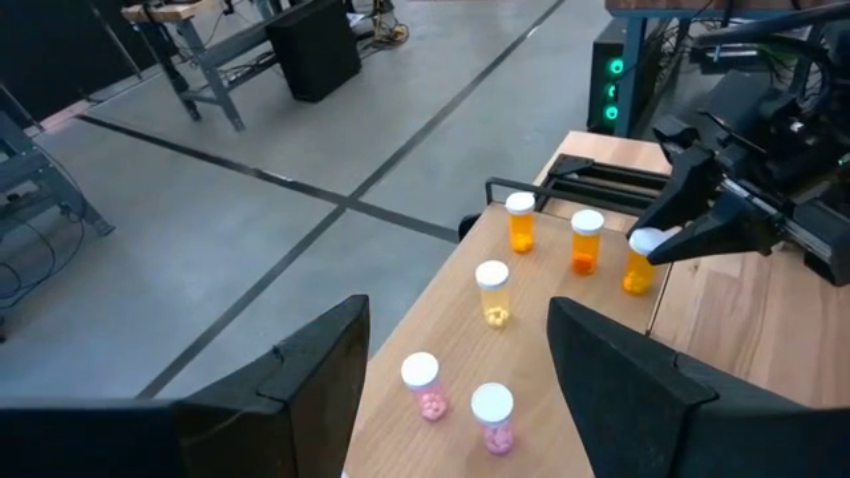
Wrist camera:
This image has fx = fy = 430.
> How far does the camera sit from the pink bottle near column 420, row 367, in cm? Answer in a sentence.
Relative to the camera, the pink bottle near column 420, row 367 sits at a depth of 30.2 cm.
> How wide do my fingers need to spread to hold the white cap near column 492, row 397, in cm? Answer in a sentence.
The width across the white cap near column 492, row 397 works out to 2.6 cm.
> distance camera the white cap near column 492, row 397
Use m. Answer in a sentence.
The white cap near column 492, row 397 lies at roughly 0.276 m from the camera.
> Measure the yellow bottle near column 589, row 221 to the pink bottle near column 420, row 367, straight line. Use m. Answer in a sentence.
The pink bottle near column 420, row 367 lies at a distance from the yellow bottle near column 589, row 221 of about 0.196 m.
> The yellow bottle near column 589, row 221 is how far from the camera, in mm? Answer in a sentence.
The camera is separated from the yellow bottle near column 589, row 221 by 376 mm.
